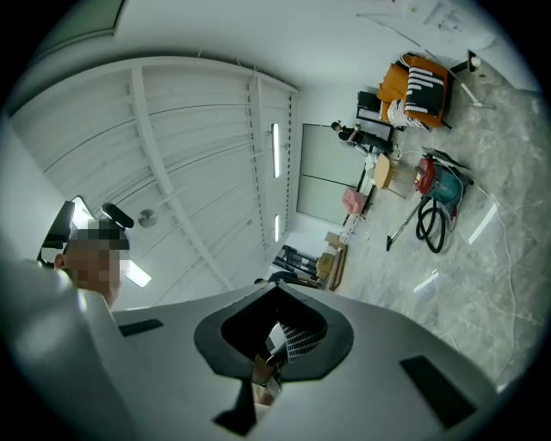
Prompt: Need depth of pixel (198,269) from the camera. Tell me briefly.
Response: About 2.16 meters from the camera.

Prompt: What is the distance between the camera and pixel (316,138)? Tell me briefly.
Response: Pixel (316,138) sits about 3.62 meters away.

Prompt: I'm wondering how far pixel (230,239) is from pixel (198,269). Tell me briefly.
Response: About 0.93 meters apart.

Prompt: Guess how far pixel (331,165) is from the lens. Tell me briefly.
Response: Approximately 3.94 meters.

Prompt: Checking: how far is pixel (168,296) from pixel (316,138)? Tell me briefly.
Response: About 5.37 meters.

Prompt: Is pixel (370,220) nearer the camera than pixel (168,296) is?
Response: no

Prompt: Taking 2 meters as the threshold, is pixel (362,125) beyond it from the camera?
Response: yes

